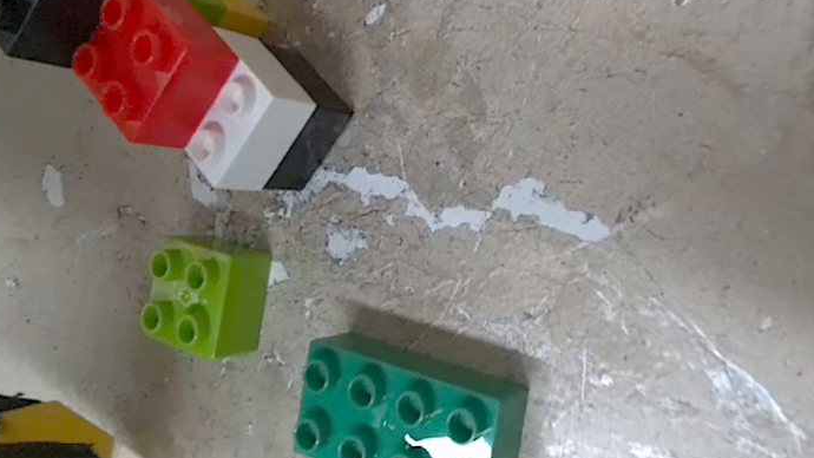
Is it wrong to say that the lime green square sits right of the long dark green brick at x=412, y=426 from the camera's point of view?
Yes

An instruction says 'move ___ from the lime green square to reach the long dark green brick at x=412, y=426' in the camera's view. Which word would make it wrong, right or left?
Left

